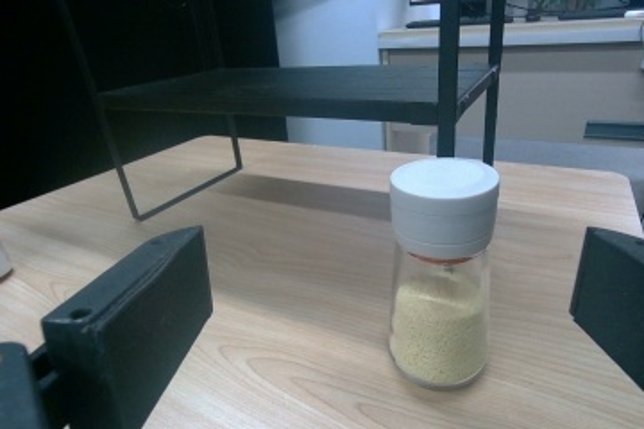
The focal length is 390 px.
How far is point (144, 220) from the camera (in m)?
0.537
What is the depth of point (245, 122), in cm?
160.7
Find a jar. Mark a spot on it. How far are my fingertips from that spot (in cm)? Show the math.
Where the fingertips would meet: pixel (386, 237), depth ≈ 11.2 cm
Jar: pixel (444, 188), depth ≈ 20.9 cm
Ahead = object depth - fingertip depth = 20.9 - 11.2 = 9.7 cm
Right of the fingertips ≈ 3.9 cm
Down from the fingertips ≈ -2.0 cm
Straight-line distance = sqrt(ahead^2 + right^2 + down^2) = sqrt(9.7^2 + 3.9^2 + (-2.0)^2) = 10.6 cm
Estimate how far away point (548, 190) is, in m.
0.562
